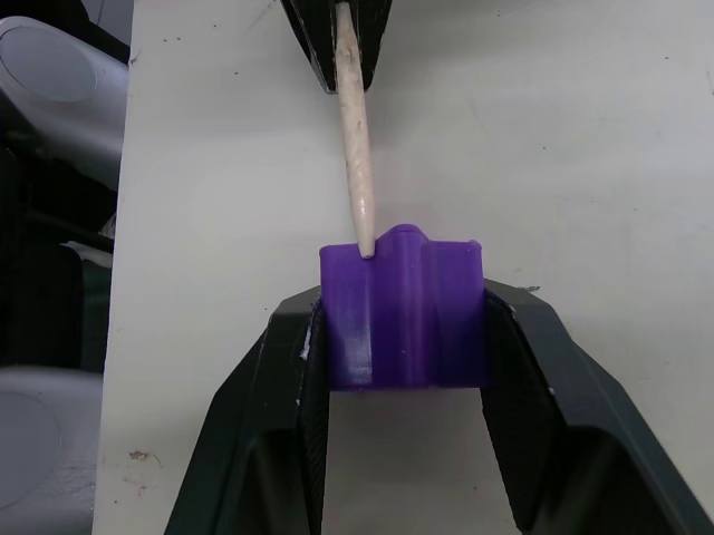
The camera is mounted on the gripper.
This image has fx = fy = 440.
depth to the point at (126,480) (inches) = 4
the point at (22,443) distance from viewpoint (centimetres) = 21
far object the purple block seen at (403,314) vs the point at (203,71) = point at (203,71)
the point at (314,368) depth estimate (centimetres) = 7
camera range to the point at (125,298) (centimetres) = 11
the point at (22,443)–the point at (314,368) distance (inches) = 9
